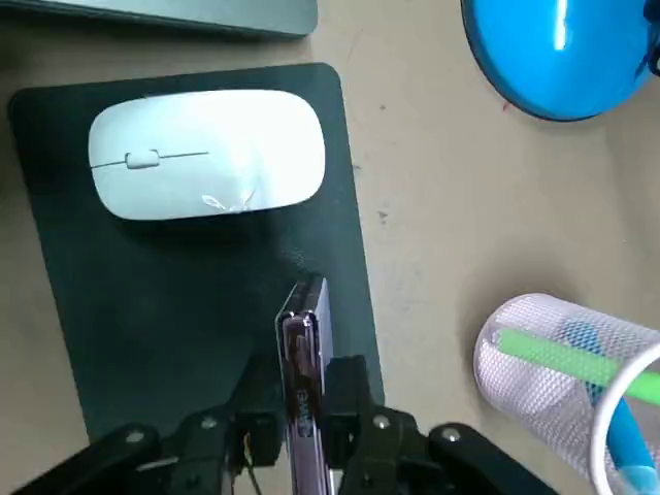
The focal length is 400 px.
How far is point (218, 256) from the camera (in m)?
0.215
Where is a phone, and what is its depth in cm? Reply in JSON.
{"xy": [304, 330], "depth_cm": 12.4}
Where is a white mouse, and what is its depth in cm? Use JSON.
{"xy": [207, 155], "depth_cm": 18.5}
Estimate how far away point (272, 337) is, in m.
0.226
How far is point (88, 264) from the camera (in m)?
0.203
